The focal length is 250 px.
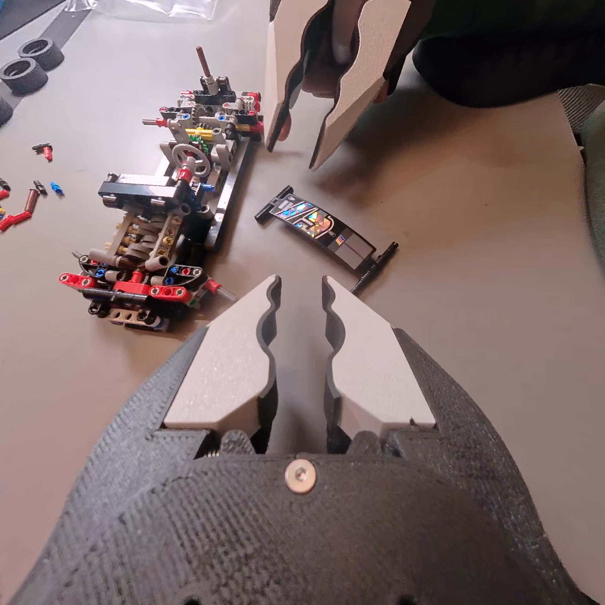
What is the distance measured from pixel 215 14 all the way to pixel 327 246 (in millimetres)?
398

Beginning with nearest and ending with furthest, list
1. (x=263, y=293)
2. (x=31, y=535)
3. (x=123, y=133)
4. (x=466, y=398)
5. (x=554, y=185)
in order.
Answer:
(x=466, y=398) → (x=263, y=293) → (x=31, y=535) → (x=554, y=185) → (x=123, y=133)

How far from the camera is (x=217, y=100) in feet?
0.754

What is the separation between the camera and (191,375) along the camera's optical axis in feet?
0.248

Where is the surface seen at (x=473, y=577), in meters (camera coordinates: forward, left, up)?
(0.039, -0.026, -0.042)

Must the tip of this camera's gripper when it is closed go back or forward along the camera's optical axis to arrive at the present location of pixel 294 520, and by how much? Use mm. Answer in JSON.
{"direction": "back", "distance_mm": 108}

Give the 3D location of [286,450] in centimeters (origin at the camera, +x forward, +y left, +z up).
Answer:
(14.5, 0.9, -8.4)

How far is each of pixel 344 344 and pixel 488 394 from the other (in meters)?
0.119

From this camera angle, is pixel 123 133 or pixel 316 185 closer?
pixel 316 185

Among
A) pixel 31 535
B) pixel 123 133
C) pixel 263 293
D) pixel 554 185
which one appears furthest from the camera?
pixel 123 133

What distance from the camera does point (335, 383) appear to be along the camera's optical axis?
0.242ft

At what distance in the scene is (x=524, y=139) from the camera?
0.220 meters

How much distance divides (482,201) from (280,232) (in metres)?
0.161

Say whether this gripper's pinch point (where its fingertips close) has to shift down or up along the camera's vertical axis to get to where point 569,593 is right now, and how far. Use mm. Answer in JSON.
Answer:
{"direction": "down", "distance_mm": 61}

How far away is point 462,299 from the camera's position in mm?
171

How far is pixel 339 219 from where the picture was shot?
0.186 meters

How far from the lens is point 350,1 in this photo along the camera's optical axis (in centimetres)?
16.3

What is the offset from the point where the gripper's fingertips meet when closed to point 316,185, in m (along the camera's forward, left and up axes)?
(0.064, -0.012, 0.085)

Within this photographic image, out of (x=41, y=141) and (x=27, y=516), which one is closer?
(x=27, y=516)

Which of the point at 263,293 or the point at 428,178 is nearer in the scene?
the point at 263,293

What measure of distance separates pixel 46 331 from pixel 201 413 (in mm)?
194

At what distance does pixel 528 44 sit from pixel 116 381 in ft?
1.427

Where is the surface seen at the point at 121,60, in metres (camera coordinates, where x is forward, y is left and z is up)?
(0.307, 0.219, 0.293)

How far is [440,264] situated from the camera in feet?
0.597

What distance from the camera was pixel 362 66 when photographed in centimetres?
15.1

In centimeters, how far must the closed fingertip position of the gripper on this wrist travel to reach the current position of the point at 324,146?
8.9

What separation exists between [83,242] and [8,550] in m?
0.196
